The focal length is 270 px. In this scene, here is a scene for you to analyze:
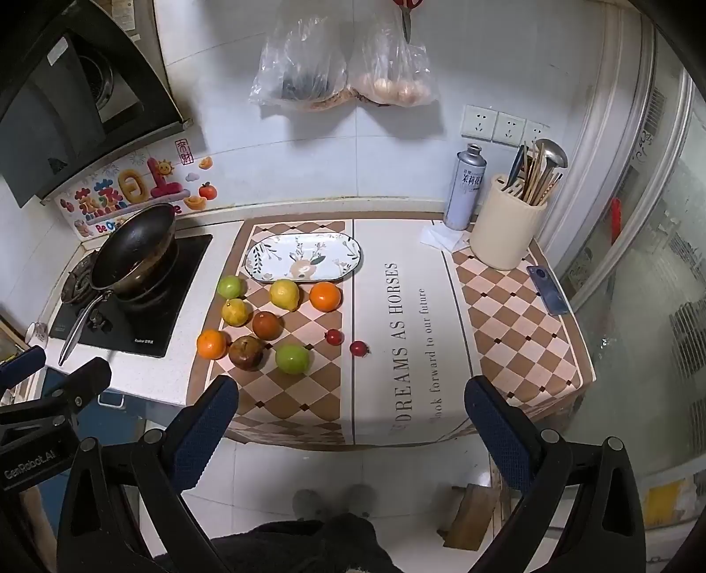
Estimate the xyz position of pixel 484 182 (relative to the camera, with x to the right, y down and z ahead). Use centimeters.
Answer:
(37.2, -32.8, 64.7)

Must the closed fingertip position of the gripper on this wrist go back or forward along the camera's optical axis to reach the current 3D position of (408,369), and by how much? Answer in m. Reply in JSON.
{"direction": "forward", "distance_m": 0.343}

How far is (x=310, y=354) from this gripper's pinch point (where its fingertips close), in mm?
381

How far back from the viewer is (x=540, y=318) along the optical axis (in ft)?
1.70

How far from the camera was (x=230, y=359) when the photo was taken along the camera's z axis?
1.482ft

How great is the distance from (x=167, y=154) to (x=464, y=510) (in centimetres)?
155.0

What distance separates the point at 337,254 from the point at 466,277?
0.31 meters

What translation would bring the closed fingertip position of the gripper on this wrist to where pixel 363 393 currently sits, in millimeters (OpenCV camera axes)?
(20, 125, 319)

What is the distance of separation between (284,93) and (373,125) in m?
0.24

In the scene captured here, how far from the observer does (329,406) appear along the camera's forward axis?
0.44 m

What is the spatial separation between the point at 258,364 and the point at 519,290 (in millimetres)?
603

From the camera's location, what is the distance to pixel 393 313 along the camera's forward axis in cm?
54.4

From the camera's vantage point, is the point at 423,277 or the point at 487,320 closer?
the point at 487,320

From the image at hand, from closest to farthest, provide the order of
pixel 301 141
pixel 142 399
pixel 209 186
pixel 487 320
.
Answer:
1. pixel 487 320
2. pixel 301 141
3. pixel 209 186
4. pixel 142 399

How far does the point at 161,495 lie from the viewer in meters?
0.04

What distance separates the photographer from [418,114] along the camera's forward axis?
0.51m

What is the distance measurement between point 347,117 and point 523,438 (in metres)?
0.66

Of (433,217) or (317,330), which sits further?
(433,217)

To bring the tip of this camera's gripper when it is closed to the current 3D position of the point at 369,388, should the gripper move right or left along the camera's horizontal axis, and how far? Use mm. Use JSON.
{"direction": "right", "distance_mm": 31}

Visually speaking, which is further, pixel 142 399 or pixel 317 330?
pixel 142 399

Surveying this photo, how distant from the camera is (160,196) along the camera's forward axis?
0.66 meters

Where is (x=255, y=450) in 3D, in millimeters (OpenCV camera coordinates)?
(-429, 676, 1033)

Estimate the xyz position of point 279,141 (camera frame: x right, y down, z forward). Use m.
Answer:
(-0.175, -0.387, 0.571)

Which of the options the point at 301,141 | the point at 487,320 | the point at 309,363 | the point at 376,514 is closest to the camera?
the point at 309,363

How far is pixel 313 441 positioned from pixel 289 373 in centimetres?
20.8

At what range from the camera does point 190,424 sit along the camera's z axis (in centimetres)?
7.1

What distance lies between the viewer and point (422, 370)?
47.0 cm
